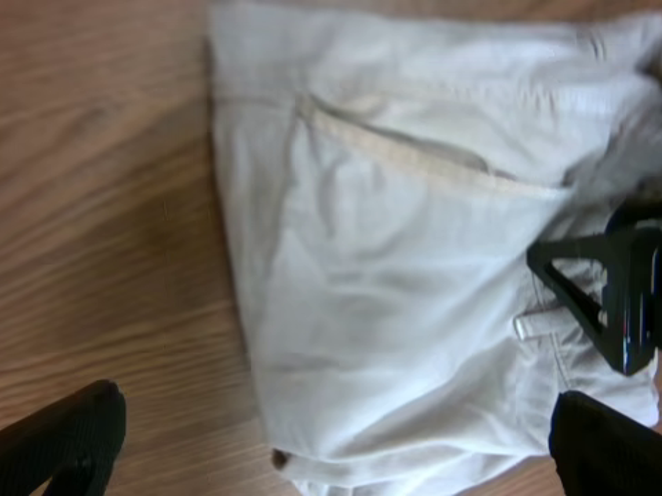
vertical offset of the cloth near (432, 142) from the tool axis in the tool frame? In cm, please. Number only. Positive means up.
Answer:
2.2
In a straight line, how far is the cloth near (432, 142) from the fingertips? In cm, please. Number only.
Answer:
16.1
